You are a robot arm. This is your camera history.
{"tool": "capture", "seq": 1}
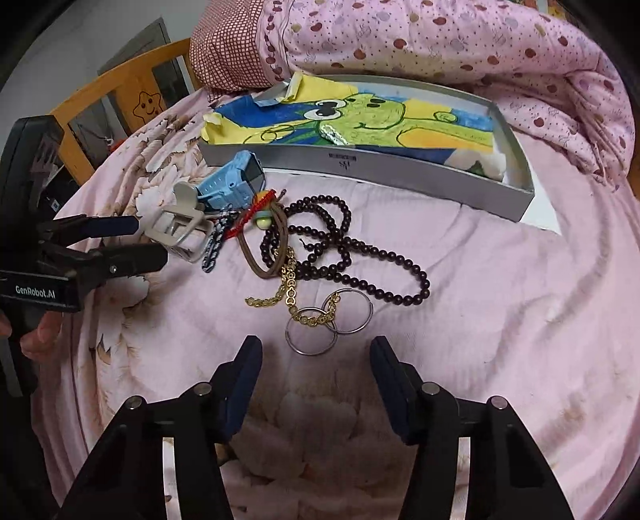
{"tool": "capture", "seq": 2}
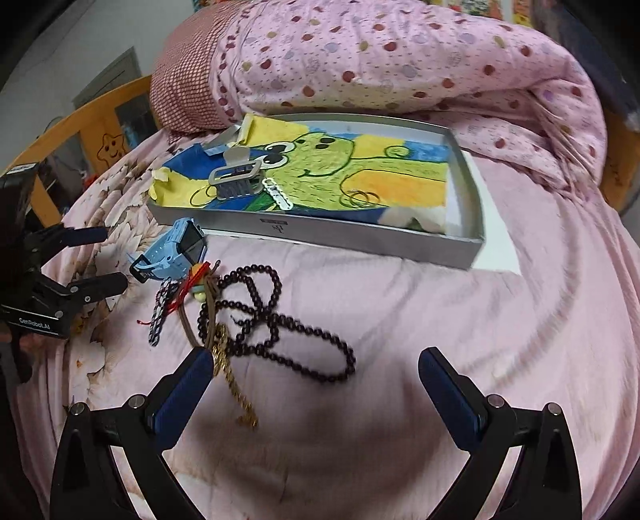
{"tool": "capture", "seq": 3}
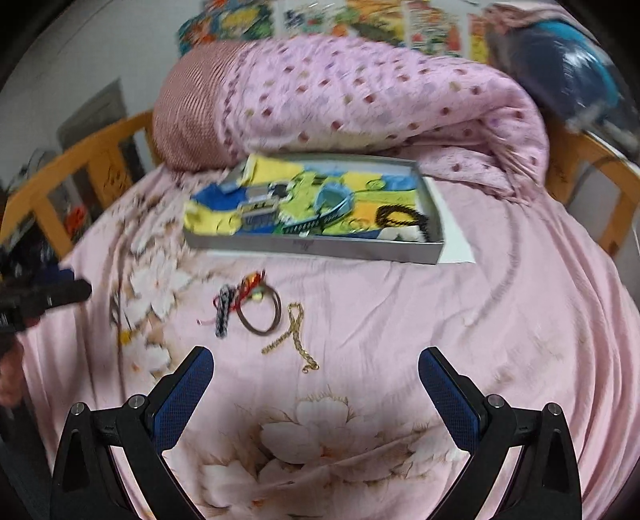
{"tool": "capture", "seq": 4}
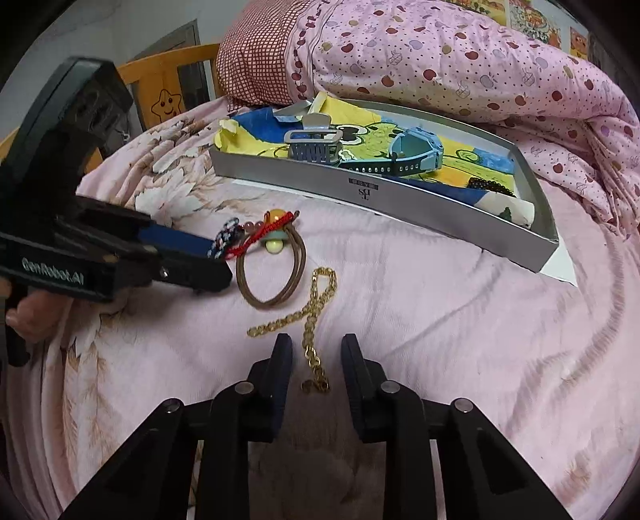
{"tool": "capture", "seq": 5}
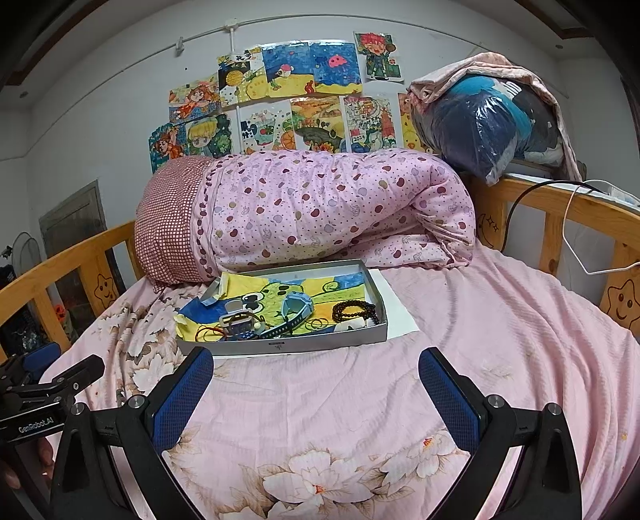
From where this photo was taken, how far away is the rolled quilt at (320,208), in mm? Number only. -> 503
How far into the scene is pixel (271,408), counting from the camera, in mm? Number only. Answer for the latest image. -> 264
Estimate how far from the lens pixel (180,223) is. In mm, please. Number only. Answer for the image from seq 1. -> 198
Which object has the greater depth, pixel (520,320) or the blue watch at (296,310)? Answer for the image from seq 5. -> blue watch at (296,310)
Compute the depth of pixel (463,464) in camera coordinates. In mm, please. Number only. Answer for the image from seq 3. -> 121
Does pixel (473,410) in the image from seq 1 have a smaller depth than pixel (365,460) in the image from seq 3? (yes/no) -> yes
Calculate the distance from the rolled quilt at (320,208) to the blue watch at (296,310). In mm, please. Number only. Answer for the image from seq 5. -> 218
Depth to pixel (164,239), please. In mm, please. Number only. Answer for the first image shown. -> 166
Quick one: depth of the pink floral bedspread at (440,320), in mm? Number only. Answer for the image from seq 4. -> 123
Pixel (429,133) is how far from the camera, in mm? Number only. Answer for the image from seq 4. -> 197
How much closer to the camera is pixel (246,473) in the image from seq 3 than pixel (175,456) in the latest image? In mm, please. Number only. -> 48
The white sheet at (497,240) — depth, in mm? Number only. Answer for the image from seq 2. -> 186
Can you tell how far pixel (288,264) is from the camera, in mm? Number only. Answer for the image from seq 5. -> 575
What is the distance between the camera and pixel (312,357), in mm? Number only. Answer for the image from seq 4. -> 117
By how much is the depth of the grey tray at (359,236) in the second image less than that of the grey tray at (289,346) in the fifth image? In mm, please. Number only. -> 171
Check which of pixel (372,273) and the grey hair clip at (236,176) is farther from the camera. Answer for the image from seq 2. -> grey hair clip at (236,176)
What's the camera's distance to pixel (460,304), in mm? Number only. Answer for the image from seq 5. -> 361
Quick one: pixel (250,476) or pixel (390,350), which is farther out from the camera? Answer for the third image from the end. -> pixel (390,350)
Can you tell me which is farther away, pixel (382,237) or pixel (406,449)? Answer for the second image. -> pixel (382,237)
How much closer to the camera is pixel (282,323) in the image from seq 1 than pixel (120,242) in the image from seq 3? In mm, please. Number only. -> 175
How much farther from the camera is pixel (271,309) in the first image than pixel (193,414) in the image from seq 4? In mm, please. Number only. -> 81
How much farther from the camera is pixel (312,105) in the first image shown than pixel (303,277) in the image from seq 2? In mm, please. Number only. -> 126
